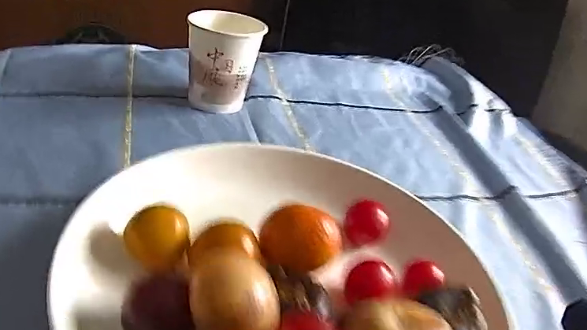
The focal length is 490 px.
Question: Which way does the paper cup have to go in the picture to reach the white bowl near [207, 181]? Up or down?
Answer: Down

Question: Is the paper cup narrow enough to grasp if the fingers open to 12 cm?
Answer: Yes

